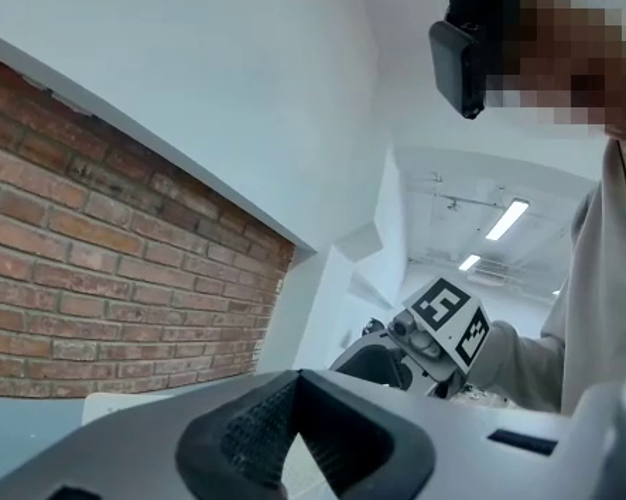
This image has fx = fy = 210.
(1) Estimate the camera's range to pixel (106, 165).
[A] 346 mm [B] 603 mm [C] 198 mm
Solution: A
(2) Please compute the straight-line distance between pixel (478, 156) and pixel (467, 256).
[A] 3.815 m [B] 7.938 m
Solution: A
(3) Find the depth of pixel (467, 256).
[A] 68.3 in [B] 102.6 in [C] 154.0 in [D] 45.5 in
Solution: C
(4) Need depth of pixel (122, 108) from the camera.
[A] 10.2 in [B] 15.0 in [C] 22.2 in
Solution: A
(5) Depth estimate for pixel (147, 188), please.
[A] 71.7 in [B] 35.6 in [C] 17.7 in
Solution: C
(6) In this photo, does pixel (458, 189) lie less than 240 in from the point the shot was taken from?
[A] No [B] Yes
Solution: B
